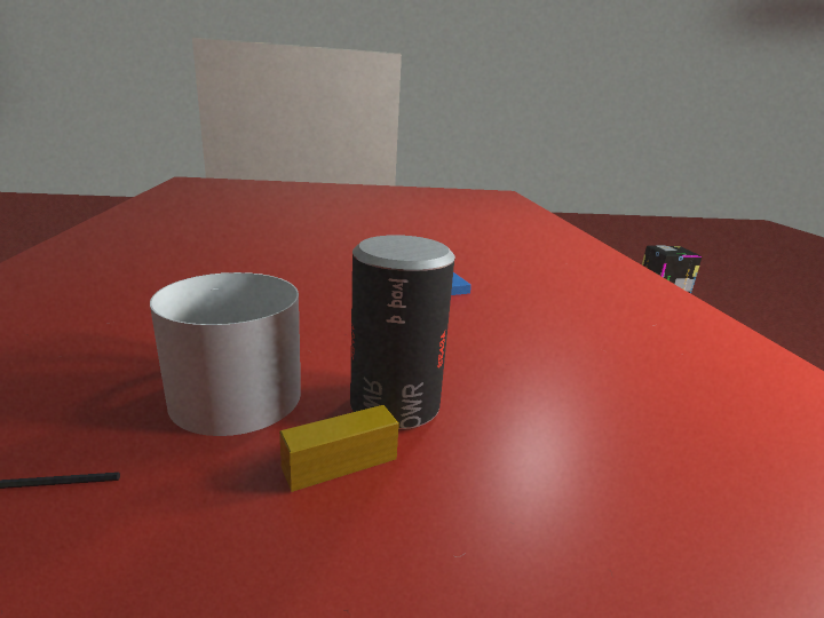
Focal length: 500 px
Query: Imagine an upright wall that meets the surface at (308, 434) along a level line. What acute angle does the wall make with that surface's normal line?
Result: 0 deg
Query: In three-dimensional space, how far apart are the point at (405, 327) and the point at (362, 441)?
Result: 7.2 centimeters
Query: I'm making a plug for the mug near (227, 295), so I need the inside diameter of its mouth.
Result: 9.1 centimeters
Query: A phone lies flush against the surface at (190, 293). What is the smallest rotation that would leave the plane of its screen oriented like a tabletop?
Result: 90 deg
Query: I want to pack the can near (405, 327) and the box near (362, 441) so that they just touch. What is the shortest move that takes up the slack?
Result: 0.8 centimeters
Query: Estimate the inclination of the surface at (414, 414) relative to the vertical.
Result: 0 deg
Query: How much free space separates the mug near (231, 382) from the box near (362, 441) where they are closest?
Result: 4.4 centimeters
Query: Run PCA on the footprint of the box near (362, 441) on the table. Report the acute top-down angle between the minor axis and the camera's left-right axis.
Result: 60 deg
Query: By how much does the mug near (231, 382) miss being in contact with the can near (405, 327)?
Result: 3.7 centimeters
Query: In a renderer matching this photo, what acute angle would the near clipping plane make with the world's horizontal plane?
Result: 67 deg
